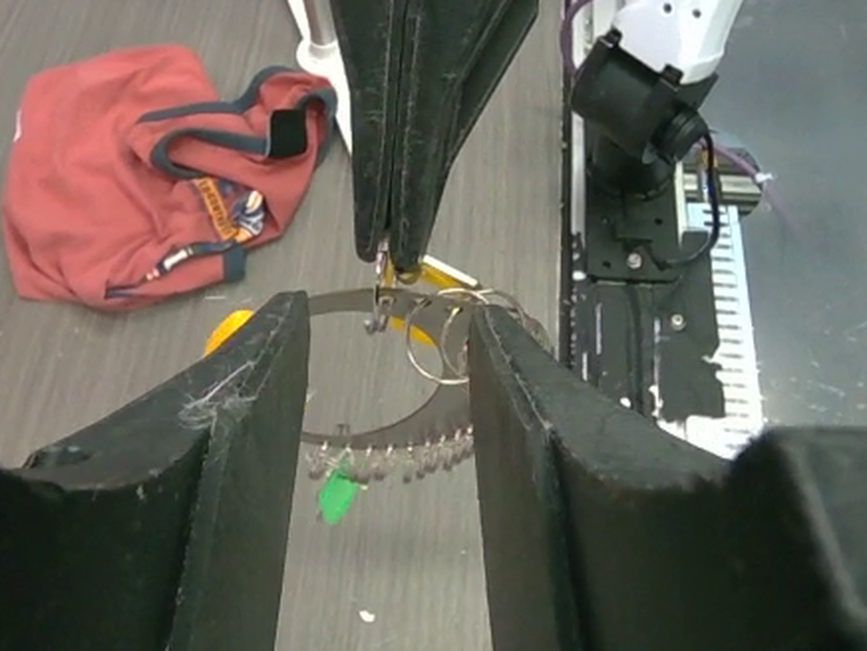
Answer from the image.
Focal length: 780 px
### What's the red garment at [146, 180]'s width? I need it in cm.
25.6

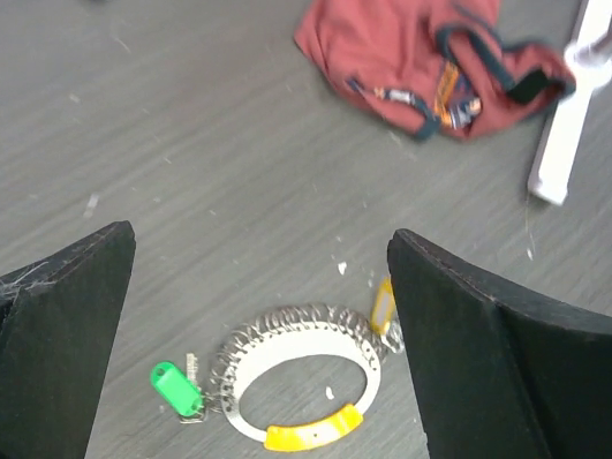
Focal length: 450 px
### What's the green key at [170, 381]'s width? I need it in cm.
2.3

